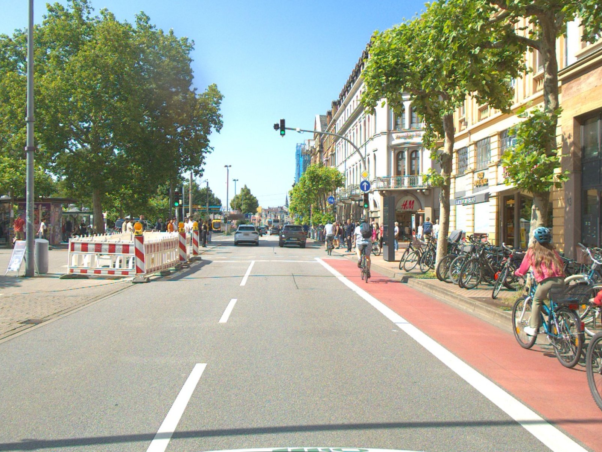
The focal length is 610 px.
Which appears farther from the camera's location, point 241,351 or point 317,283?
point 317,283

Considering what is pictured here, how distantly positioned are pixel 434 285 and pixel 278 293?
3.93 m

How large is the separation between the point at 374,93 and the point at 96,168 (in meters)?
33.7

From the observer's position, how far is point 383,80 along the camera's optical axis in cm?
1635

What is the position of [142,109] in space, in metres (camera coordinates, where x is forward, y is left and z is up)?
(42.41, 11.14, 7.81)

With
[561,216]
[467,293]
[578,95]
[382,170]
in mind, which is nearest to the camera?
[467,293]

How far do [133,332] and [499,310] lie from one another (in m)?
6.07

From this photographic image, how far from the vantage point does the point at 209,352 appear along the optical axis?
284 inches

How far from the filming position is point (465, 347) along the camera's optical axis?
7.76 m

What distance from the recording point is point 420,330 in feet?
29.5

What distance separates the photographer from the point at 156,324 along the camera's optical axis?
368 inches

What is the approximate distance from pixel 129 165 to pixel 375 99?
1296 inches

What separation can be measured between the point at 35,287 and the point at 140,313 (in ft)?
18.6

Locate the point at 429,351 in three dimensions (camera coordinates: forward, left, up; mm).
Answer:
(7556, -1592, -1477)

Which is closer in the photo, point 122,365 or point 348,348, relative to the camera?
point 122,365

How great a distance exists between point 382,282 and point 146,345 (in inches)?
402

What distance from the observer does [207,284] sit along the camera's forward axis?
628 inches

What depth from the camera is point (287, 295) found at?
1304 cm

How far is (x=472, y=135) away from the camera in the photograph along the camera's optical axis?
28712 mm

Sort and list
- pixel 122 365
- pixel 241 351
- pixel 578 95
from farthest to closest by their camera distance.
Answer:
pixel 578 95 > pixel 241 351 > pixel 122 365

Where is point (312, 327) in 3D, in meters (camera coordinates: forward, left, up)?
(8.97, -0.17, -1.43)

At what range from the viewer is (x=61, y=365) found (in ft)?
21.9

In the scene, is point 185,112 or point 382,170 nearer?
point 185,112
